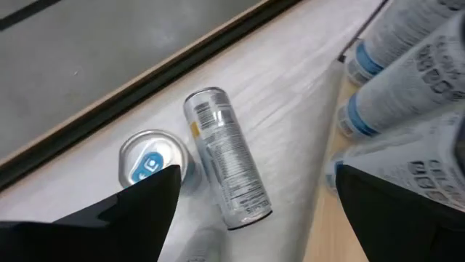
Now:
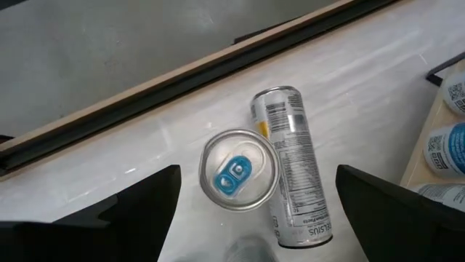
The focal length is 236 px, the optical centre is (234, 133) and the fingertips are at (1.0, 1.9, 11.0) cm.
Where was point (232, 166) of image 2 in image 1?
[146, 162]
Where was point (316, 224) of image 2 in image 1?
[252, 203]
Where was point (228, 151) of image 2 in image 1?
[142, 150]
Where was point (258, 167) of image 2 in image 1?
[169, 158]
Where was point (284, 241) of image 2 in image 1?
[230, 225]
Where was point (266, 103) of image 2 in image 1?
[194, 105]
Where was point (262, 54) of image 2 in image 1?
[192, 62]
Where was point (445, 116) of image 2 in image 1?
[349, 88]
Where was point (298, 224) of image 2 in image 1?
[236, 206]
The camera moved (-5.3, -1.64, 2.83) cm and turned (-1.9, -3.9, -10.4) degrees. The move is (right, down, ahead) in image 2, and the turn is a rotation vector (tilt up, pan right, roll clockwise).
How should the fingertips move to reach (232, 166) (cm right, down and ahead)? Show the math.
Match in image 1: (146, 162)
Lens distortion: small
Corrected for the turn = (146, 162) rotated by (1.9, 3.9, 10.4) degrees = (161, 139)
Shift in x = 161 - 232 = -71 px
Pixels from centre = 161 - 234 = -73 px
Depth = (focal length * move right - pixels from centre * move ahead) / shift = (236 * (-5.3) - (-73) * 2.83) / (-71) = (-1250.8 - (-206.59)) / (-71) = -1044.21 / (-71) = 14.7 cm
Right of the camera = (x - centre x) * depth / focal length = (232 - 234) * 14.7 / 236 = -0.1 cm
Down from the camera = (y - centre y) * depth / focal length = (166 - 133) * 14.7 / 236 = 2.1 cm
Offset = (right, down, depth) - fingertips = (-0.1, 2.1, 14.7) - (1.0, 1.9, 11.0) = (-1.1, 0.2, 3.7) cm
Is that point where the fingertips would close? no
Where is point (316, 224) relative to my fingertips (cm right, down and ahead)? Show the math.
Match in image 1: (252, 203)
Lens distortion: small
Corrected for the turn = (252, 203) rotated by (1.9, 3.9, 10.4) degrees = (256, 199)
Shift in x = 256 - 316 = -60 px
Pixels from centre = 256 - 234 = 22 px
Depth = (focal length * move right - pixels from centre * move ahead) / shift = (236 * (-5.3) - 22 * 2.83) / (-60) = (-1250.8 - 62.26) / (-60) = -1313.06 / (-60) = 21.9 cm
Right of the camera = (x - centre x) * depth / focal length = (316 - 234) * 21.9 / 236 = 7.6 cm
Down from the camera = (y - centre y) * depth / focal length = (224 - 133) * 21.9 / 236 = 8.4 cm
Offset = (right, down, depth) - fingertips = (7.6, 8.4, 21.9) - (1.0, 1.9, 11.0) = (6.6, 6.5, 10.9) cm
Is that point where the fingertips would close? no
